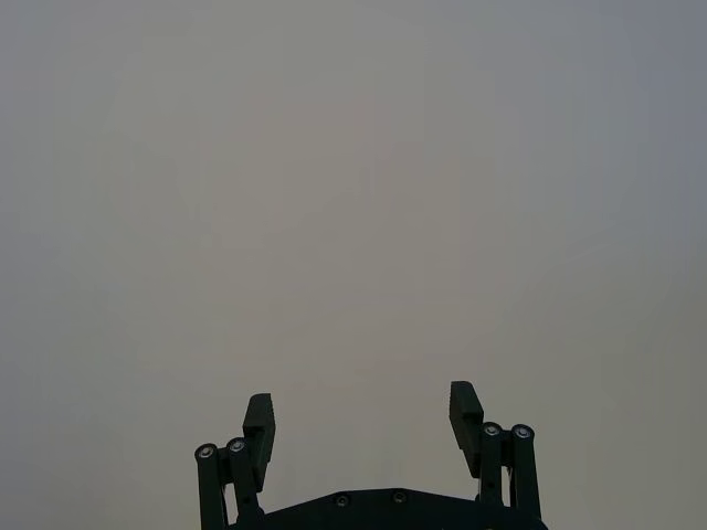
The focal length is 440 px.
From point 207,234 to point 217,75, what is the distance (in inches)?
5.25

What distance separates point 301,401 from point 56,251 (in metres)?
0.24

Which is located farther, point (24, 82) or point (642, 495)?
point (642, 495)

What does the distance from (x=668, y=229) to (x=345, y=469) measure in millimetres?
352

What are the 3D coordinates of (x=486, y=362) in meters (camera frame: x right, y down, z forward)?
(0.118, 0.085, 0.379)

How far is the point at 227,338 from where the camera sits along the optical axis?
1.224ft

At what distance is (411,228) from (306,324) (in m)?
0.12

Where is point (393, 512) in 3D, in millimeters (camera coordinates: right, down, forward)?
(10, 58, 101)

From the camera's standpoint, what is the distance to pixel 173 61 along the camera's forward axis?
1.184 feet

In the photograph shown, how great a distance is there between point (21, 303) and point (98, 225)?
9.4 centimetres

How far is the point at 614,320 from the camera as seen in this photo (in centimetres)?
37.9

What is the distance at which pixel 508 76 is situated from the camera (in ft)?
1.19

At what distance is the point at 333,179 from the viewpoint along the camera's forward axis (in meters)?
0.37

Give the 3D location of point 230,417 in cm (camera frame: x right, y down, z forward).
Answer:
(-10.5, 13.2, 37.6)

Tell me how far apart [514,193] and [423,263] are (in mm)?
97

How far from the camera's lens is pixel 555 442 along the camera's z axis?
0.39 m

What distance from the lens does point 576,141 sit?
36.7cm

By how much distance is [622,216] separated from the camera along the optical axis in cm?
37.2

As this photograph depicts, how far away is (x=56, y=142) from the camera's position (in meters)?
0.36
